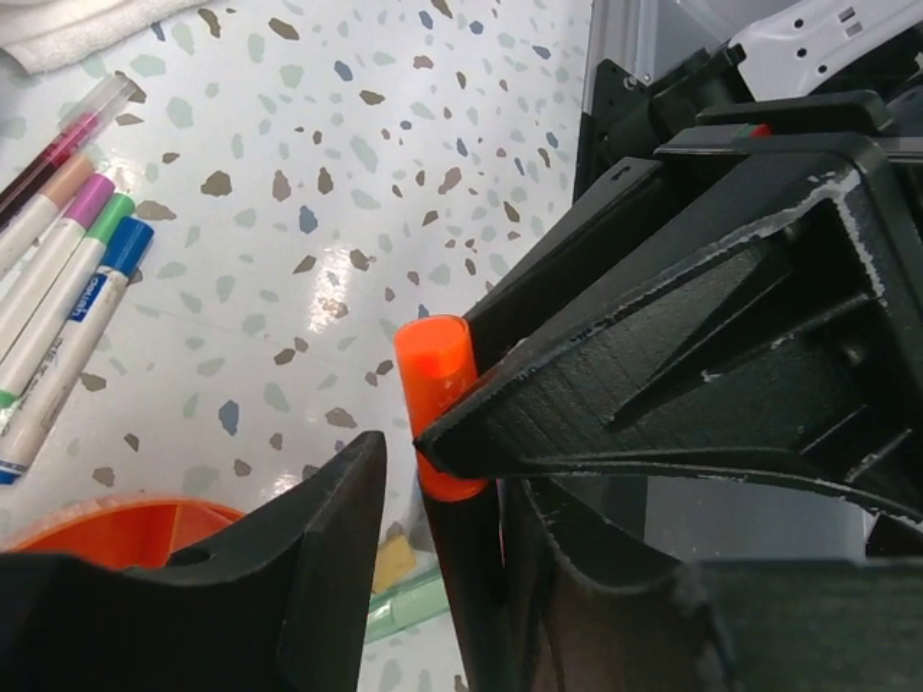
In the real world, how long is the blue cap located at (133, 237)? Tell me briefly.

I'd say 3.0 cm.

